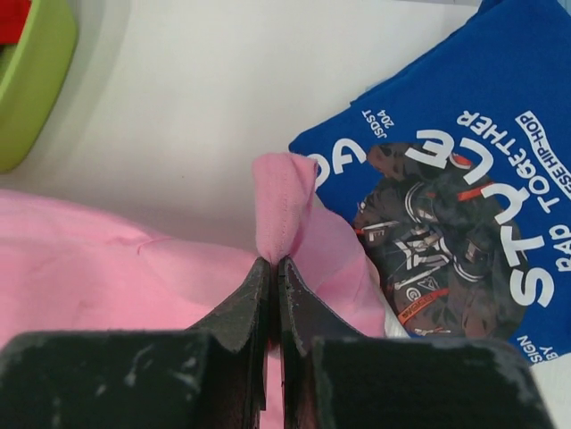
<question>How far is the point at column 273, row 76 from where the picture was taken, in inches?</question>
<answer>Somewhere near 15.1 inches.</answer>
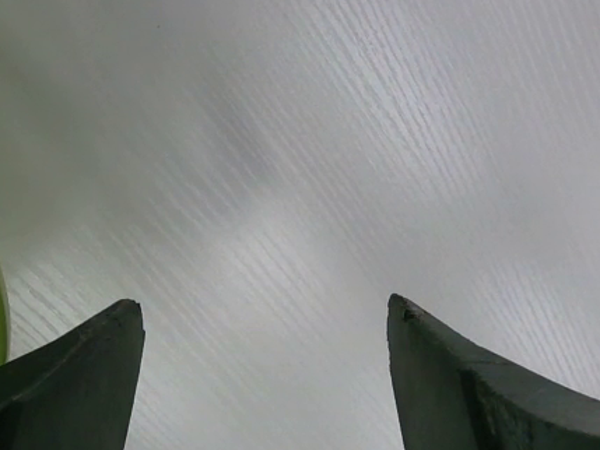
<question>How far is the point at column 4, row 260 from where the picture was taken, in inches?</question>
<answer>Somewhere near 7.4 inches.</answer>
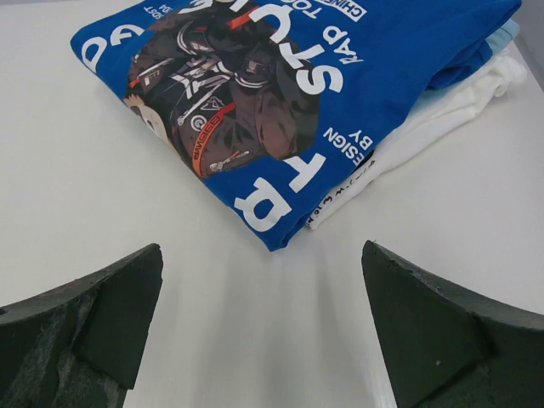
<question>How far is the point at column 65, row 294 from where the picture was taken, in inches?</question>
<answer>Somewhere near 3.4 inches.</answer>
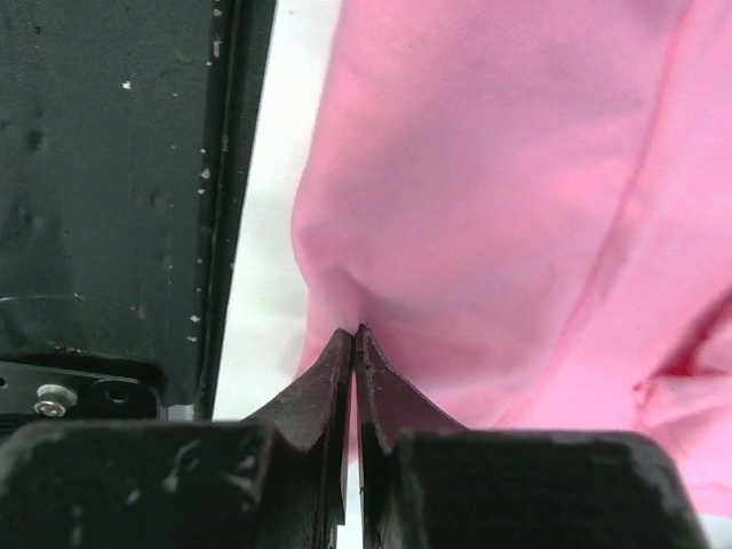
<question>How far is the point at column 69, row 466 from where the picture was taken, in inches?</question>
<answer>Somewhere near 1.2 inches.</answer>
